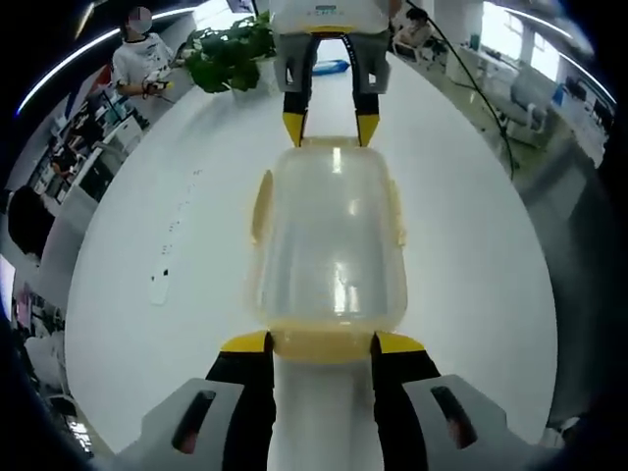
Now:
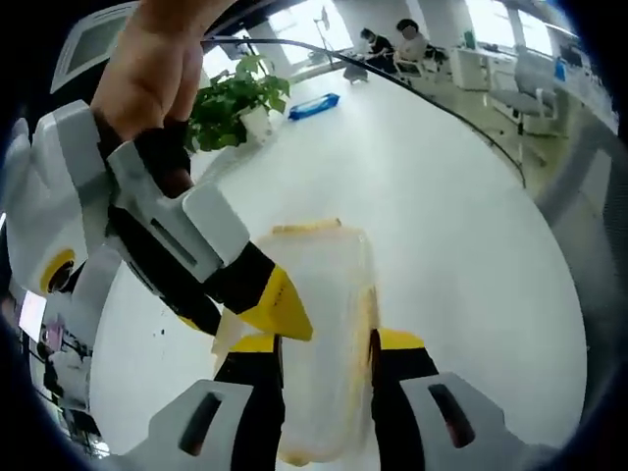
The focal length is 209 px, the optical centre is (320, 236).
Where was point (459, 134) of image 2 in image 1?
[460, 122]
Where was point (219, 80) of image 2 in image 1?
[239, 26]
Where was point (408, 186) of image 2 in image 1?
[422, 151]
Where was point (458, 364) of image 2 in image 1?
[471, 284]
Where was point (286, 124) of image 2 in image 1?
hidden
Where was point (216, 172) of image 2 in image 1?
[212, 115]
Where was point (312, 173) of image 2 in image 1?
[333, 124]
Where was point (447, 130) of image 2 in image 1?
[451, 116]
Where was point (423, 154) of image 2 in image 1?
[432, 130]
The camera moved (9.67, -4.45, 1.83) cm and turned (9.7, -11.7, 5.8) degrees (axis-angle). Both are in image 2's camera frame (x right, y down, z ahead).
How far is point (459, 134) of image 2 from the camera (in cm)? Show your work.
Match in image 1: (460, 122)
Lens distortion: too large to triangulate
Depth by eye ≈ 29.5 cm
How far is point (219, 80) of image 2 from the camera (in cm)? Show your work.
Match in image 1: (239, 26)
Lens distortion: too large to triangulate
Depth by eye ≈ 41.3 cm
